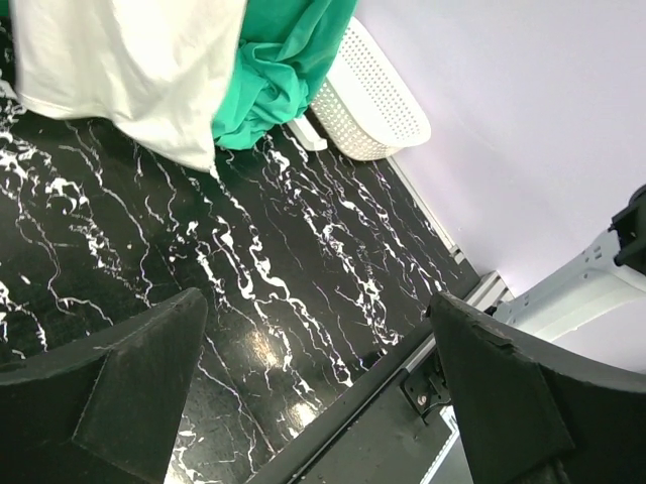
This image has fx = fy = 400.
From the hand's current position, the white garment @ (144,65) is to the left.
The axial distance from the jaws to the white garment is 0.290 meters.
